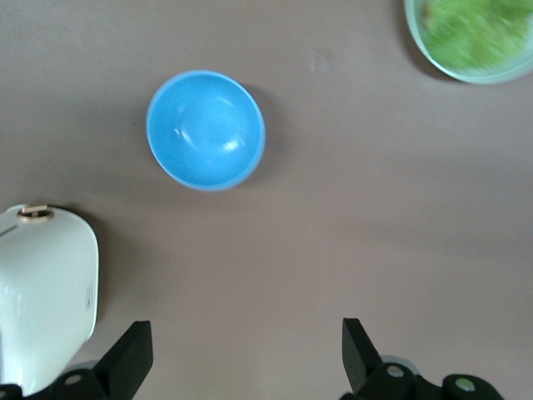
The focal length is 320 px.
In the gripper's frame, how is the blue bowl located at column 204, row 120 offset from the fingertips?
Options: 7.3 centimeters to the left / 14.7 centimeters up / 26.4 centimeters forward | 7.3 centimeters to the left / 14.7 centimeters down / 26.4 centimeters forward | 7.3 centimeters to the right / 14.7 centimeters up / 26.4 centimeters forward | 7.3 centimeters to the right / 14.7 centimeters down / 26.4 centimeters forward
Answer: 7.3 centimeters to the left / 14.7 centimeters up / 26.4 centimeters forward
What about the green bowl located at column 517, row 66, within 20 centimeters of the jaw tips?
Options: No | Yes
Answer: No
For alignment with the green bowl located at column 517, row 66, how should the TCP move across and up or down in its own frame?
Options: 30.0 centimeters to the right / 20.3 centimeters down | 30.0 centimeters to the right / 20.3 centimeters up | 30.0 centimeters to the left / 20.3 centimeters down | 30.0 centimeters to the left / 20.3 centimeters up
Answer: 30.0 centimeters to the right / 20.3 centimeters up
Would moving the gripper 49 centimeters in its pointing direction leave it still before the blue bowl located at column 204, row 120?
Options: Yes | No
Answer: No
